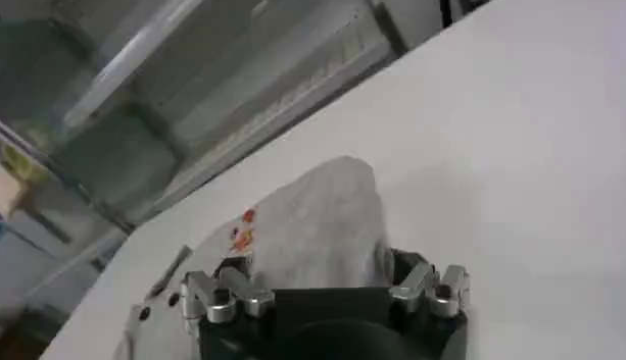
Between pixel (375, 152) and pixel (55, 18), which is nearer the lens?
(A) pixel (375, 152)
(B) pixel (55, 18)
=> A
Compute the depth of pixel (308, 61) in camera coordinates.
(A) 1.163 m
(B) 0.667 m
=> A
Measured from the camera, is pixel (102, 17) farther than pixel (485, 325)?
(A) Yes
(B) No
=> A
